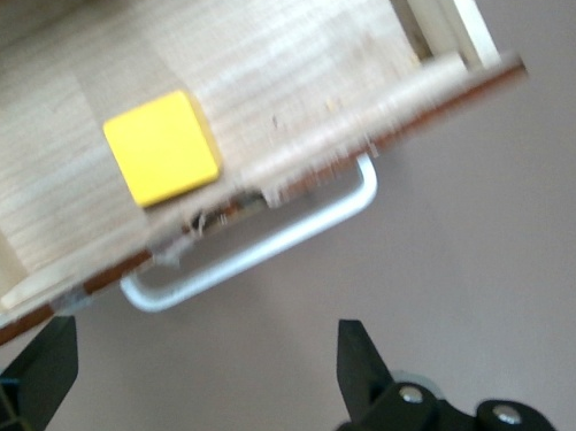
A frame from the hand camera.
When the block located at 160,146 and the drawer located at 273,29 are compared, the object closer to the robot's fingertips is the block.
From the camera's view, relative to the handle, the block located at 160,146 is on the left.
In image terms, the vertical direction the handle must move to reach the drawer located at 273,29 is up.
